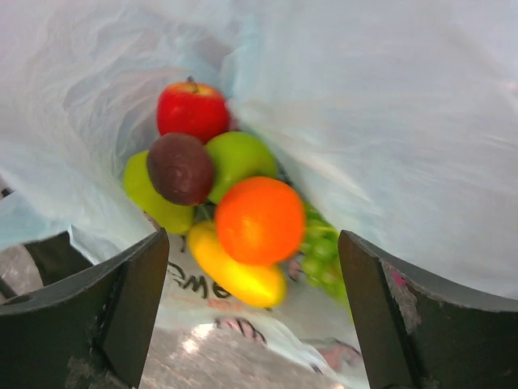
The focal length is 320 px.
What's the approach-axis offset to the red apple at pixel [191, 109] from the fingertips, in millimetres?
Estimated 193 millimetres.
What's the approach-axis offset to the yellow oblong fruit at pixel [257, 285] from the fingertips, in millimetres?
Estimated 38 millimetres.
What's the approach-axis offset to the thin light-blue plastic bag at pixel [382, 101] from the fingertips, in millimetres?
Estimated 70 millimetres.
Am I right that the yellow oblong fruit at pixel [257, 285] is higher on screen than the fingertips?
No.
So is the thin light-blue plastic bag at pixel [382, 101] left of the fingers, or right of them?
Right, that's it.
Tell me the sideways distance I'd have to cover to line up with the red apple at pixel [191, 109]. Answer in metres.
0.06 metres to the left, roughly.
